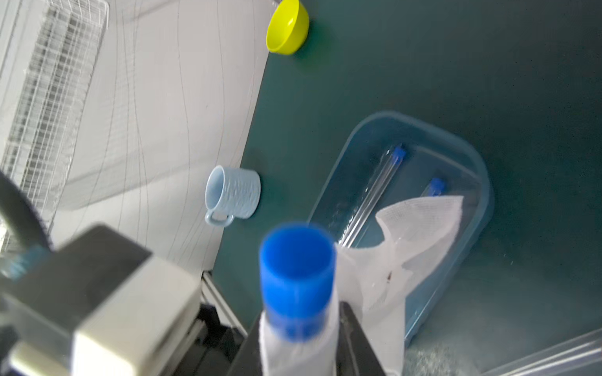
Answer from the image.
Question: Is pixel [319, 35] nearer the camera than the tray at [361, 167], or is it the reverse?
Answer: the tray at [361, 167]

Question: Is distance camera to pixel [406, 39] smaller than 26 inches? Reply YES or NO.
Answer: YES

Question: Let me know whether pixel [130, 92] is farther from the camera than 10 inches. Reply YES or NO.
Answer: YES

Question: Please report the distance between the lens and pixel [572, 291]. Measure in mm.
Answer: approximately 210 millimeters

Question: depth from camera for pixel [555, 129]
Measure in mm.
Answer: approximately 233 millimeters

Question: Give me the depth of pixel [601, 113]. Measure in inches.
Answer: approximately 8.4 inches

